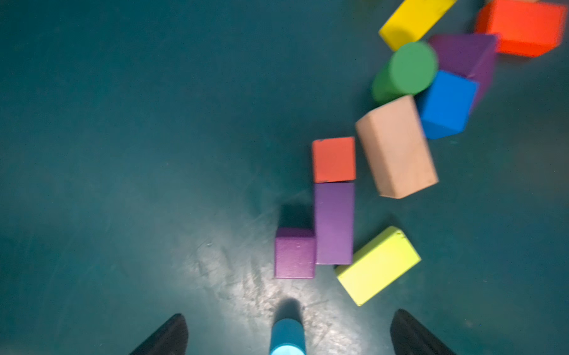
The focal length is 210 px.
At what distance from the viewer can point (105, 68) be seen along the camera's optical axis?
178mm

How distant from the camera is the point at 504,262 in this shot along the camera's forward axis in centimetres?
17.2

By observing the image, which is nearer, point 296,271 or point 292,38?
point 296,271

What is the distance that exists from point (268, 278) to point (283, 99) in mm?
140

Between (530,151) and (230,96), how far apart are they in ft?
0.802

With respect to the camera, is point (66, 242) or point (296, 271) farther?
point (66, 242)

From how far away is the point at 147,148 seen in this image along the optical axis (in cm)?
17.8

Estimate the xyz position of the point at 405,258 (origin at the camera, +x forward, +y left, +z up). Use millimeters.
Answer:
(159, -94, -60)

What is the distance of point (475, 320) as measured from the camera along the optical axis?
173 millimetres

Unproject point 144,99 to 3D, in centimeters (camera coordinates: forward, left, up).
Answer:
(17.8, 11.2, 5.8)

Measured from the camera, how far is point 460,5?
17.1cm

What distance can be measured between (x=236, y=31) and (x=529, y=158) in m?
0.252

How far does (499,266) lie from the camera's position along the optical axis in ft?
0.565

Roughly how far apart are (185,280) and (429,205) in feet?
0.707

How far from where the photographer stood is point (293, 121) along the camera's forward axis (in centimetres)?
17.5

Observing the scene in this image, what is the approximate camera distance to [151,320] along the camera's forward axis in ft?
0.590

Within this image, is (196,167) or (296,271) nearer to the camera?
(296,271)

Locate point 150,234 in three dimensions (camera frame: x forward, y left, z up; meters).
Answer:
(0.179, 0.114, -0.046)

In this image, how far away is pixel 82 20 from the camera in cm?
17.8

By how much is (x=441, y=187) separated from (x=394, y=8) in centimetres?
13.6

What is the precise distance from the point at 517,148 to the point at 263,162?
20.5cm
